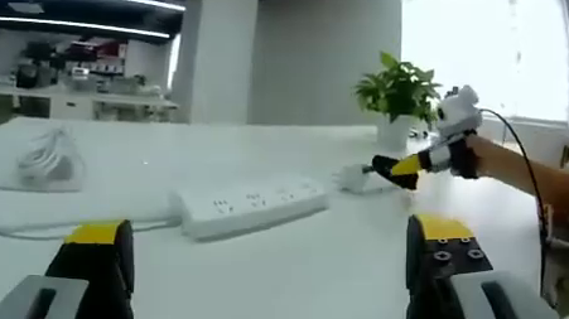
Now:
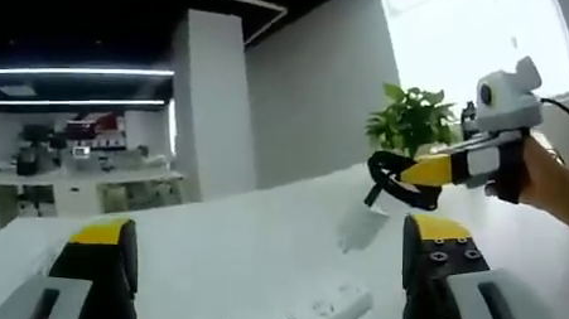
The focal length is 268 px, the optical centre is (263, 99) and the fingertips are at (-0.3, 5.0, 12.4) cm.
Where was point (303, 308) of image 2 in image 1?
[269, 191]
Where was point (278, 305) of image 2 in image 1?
[249, 186]
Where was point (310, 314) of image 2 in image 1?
[273, 195]
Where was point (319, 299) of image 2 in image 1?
[283, 189]
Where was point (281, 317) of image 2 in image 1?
[249, 192]
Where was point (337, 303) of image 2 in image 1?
[297, 194]
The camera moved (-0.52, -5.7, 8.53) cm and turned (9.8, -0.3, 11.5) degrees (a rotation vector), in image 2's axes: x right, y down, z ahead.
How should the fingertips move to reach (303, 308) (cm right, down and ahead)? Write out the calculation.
In image 1: (269, 191)
Lens distortion: too large to triangulate
Estimated depth ≈ 22.0 cm
Right of the camera ≈ 4.3 cm
Down from the camera ≈ 22.4 cm
Offset = (right, down, depth) − fingertips = (4.3, 22.4, 22.0) − (-0.3, 5.0, 12.4) = (4.6, 17.4, 9.6) cm
Between the fingers? no
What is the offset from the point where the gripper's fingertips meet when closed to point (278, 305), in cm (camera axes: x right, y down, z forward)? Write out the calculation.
In image 1: (249, 186)
Lens distortion: too large to triangulate
Estimated depth ≈ 23.2 cm
Right of the camera ≈ 1.6 cm
Down from the camera ≈ 22.9 cm
Offset = (right, down, depth) − fingertips = (1.6, 22.9, 23.2) − (-0.3, 5.0, 12.4) = (1.9, 17.9, 10.8) cm
Between the fingers? no
